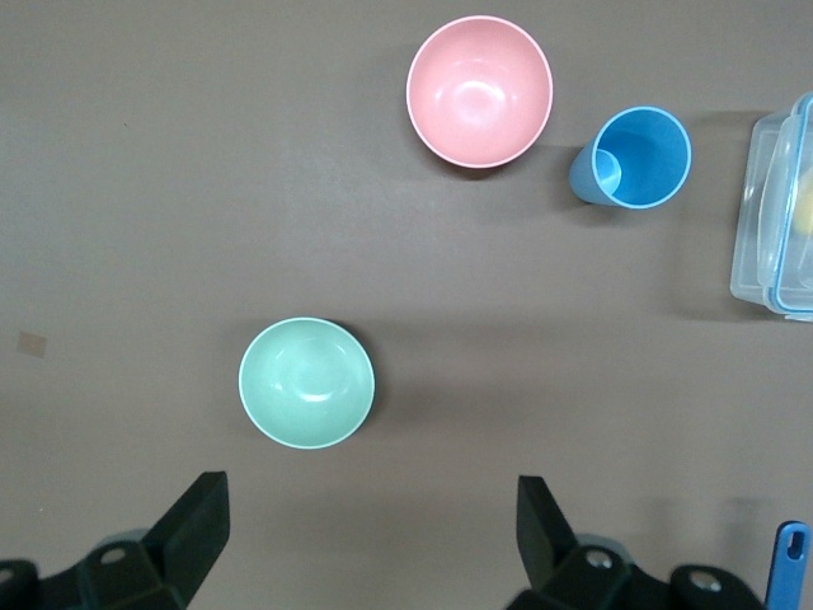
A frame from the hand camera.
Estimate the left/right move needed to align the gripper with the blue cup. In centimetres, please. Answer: Right: 23.5 cm
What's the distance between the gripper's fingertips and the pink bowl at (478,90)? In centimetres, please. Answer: Roughly 43.3 cm
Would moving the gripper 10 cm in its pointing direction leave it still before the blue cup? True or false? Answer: True
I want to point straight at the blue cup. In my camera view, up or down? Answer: Up
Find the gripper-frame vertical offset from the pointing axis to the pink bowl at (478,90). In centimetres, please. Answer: Up: 23.6 cm
